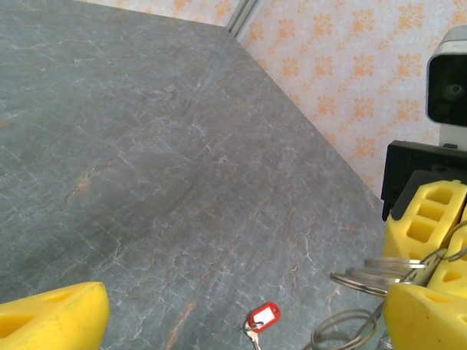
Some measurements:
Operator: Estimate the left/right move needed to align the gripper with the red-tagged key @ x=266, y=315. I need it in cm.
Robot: 2.4 centimetres right, more or less.
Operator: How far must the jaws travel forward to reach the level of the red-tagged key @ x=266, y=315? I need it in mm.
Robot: Approximately 172 millimetres.
